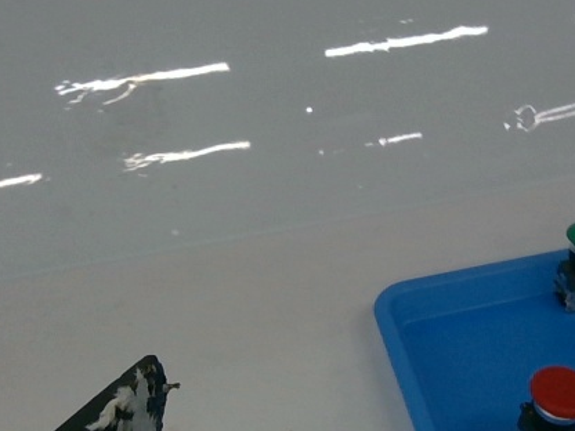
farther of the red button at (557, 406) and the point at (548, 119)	the point at (548, 119)
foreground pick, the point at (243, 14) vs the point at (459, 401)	the point at (459, 401)
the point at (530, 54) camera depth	63.1 cm
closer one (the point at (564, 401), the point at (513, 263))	the point at (564, 401)
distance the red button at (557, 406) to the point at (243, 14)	48.5 cm
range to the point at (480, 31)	62.2 cm
